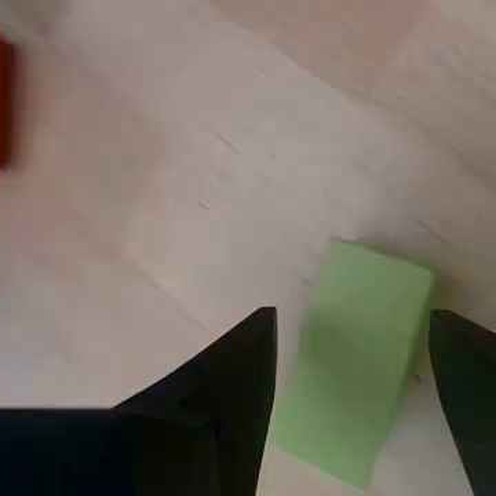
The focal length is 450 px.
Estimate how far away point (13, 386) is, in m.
0.19
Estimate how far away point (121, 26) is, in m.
0.18
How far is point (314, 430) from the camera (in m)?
0.12
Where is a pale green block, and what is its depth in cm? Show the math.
Location: (367, 321)
Edge pixels: (317, 466), (387, 257)
Size in the image = sqrt((387 - 317)^2 + (466 - 257)^2) = 220 px
True size: about 5.8 cm
Distance from the camera = focal length * true size / size in the image = 450 * 5.8 / 220 = 11.9 cm
